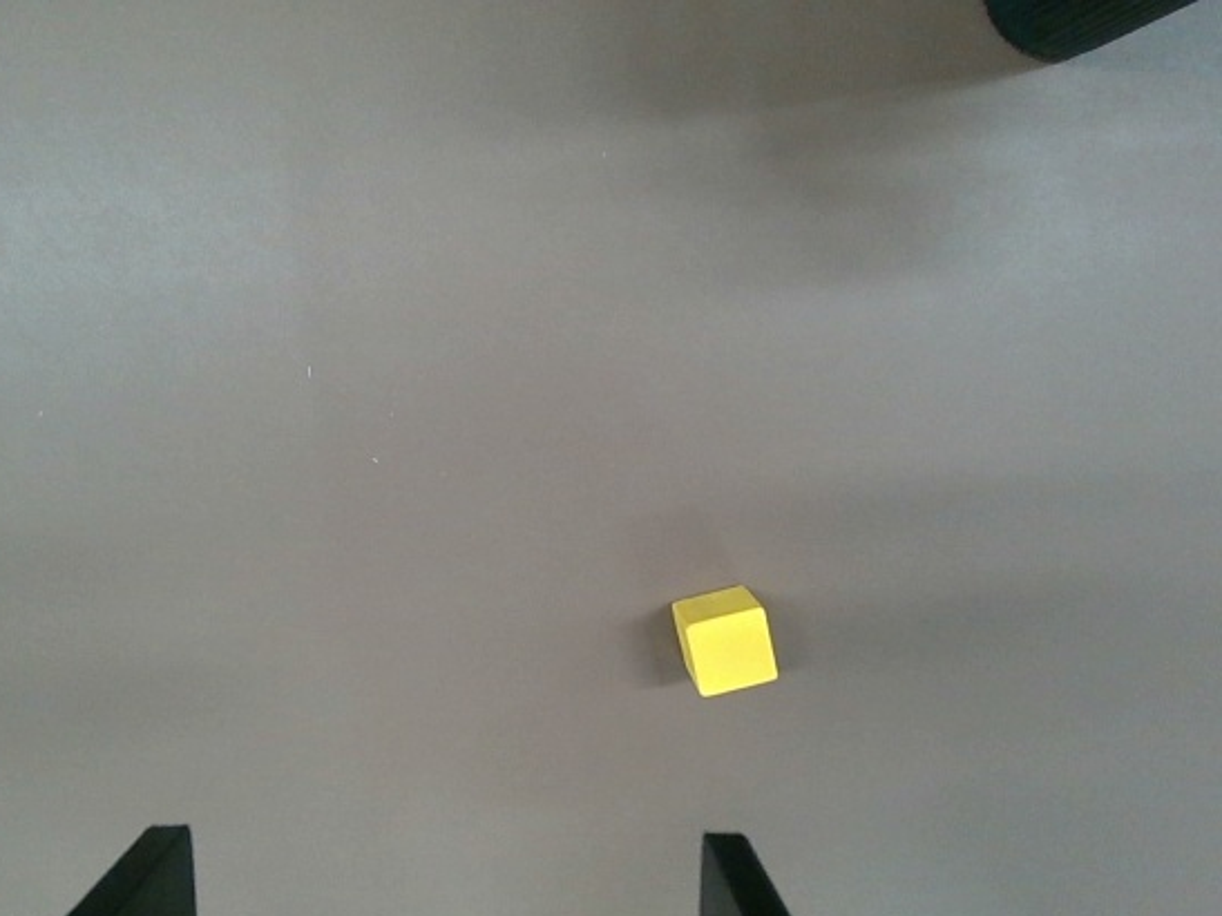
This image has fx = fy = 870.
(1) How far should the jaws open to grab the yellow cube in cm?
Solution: around 5.2 centimetres
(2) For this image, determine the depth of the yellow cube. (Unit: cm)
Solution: around 52.2 centimetres
